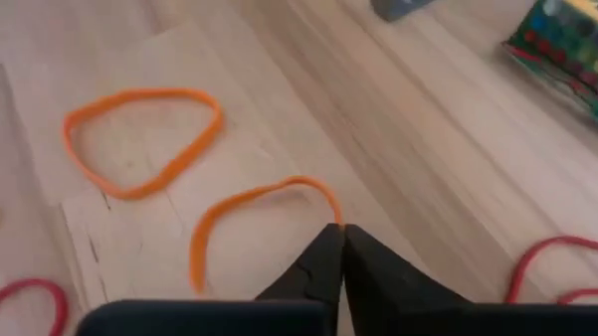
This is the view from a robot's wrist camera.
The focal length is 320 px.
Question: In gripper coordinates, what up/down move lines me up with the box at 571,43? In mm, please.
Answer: Move the gripper 63 mm up.

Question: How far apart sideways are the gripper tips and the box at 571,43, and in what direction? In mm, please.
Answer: Best guess: 99 mm right.

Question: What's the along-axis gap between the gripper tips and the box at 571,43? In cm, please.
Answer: About 5.3 cm along the axis.

